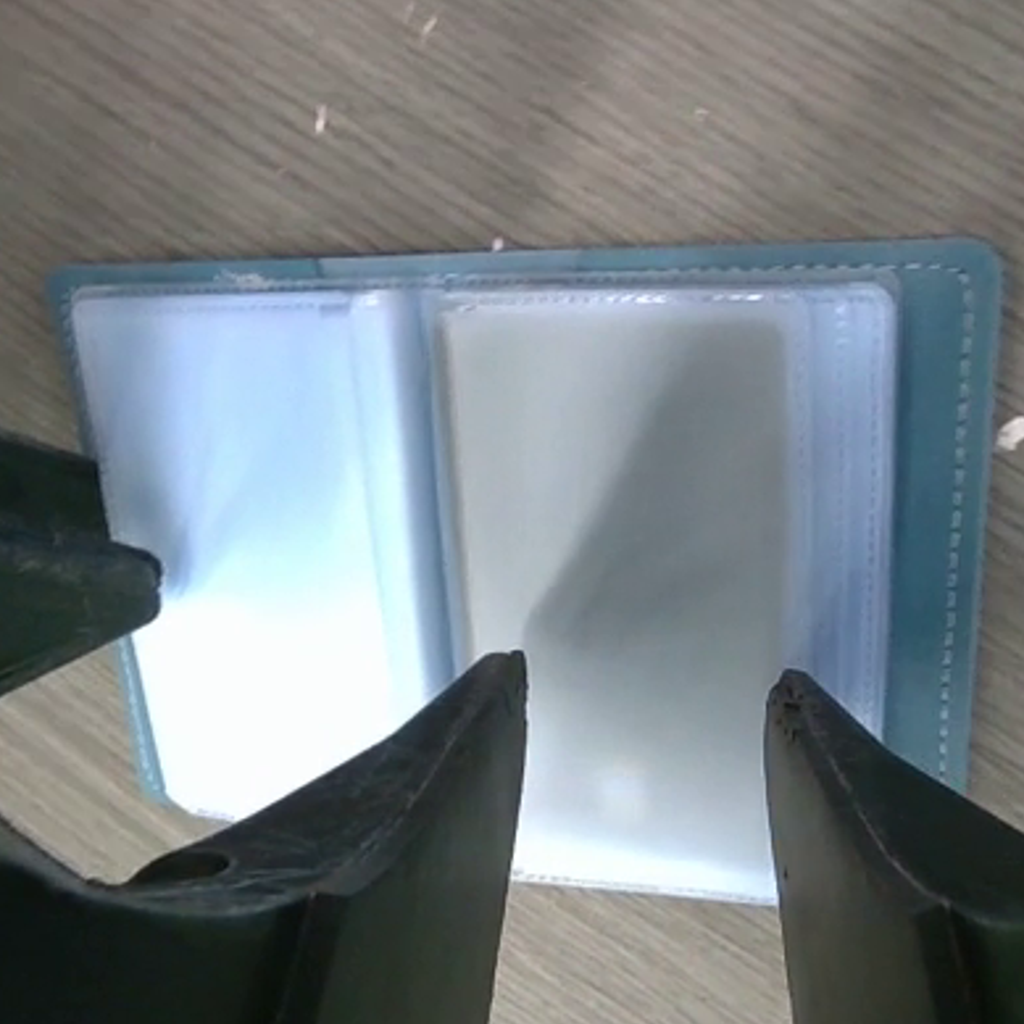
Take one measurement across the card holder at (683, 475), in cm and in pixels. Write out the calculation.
Real size ≈ 10.7 cm
Edge pixels: (525, 253), (544, 877)
Apparent size = sqrt((544 - 525)^2 + (877 - 253)^2) = 624 px
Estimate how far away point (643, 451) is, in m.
0.153
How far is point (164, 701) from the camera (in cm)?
19.7
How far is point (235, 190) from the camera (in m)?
0.166
